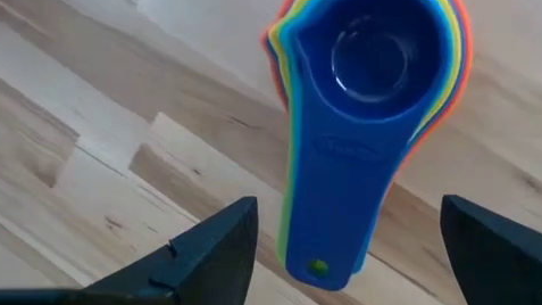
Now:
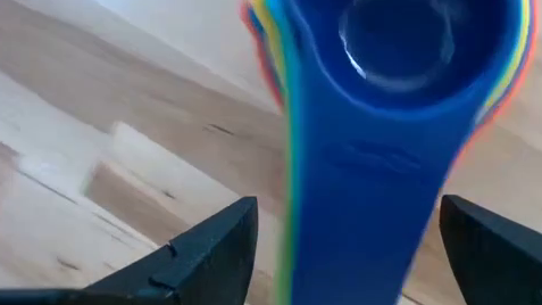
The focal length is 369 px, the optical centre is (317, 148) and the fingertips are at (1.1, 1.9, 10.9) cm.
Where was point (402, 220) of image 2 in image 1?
[364, 191]
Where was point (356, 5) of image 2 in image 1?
[341, 41]
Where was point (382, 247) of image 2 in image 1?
[350, 211]
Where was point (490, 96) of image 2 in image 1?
[429, 111]
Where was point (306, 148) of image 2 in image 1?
[301, 140]
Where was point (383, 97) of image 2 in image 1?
[358, 108]
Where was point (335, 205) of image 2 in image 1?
[319, 180]
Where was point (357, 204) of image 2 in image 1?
[334, 180]
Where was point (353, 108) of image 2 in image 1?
[336, 115]
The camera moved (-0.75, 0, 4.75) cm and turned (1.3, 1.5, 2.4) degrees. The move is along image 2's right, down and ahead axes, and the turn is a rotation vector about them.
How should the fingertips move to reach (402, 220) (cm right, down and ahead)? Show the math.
Same point in image 1: (364, 191)
Lens distortion: small
With the camera's turn undone = (364, 191) rotated by (-1.3, -1.5, -2.4) degrees = (356, 198)
Parallax in x = 356 − 402 = -46 px
Pixels from centre = 356 − 317 = 39 px
Depth = (focal length × move right − pixels from centre × move ahead) / parallax = (369 × (-0.75) − 39 × 4.75) / (-46) = (-276.75 − 185.25) / (-46) = -462 / (-46) = 10.0 cm
Right of the camera = (x − centre x) × depth / focal length = (402 − 317) × 10.0 / 369 = 2.3 cm
Down from the camera = (y − centre y) × depth / focal length = (220 − 148) × 10.0 / 369 = 2.0 cm
Offset = (right, down, depth) − fingertips = (2.3, 2.0, 10.0) − (1.1, 1.9, 10.9) = (1.2, 0.1, -0.9) cm
Between the fingers? yes
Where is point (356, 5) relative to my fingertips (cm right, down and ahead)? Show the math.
Same point in image 1: (341, 41)
Lens distortion: small
With the camera's turn undone = (341, 41) rotated by (-1.3, -1.5, -2.4) degrees = (327, 49)
Parallax in y = 49 − 5 = 44 px
Pixels from centre = 49 − 148 = -99 px
Depth = (focal length × move down − pixels from centre × move ahead) / parallax = (369 × 0 − (-99) × 4.75) / 44 = (0 − (-470.25)) / 44 = 470.25 / 44 = 10.7 cm
Right of the camera = (x − centre x) × depth / focal length = (356 − 317) × 10.7 / 369 = 1.1 cm
Down from the camera = (y − centre y) × depth / focal length = (5 − 148) × 10.7 / 369 = -4.1 cm
Offset = (right, down, depth) − fingertips = (1.1, -4.1, 10.7) − (1.1, 1.9, 10.9) = (0.0, -6.0, -0.2) cm
Between the fingers? no
